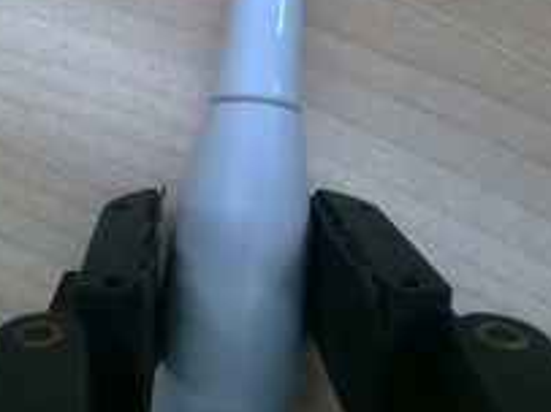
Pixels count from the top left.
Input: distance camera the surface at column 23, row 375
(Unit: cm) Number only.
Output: 5.9
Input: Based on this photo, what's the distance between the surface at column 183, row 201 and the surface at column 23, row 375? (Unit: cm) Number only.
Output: 3.7
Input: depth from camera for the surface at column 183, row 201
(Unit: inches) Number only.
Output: 3.5
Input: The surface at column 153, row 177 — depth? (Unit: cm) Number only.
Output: 11.2
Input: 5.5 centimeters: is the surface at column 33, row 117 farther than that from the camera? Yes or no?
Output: Yes
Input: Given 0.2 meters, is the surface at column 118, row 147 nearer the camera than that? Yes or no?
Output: Yes
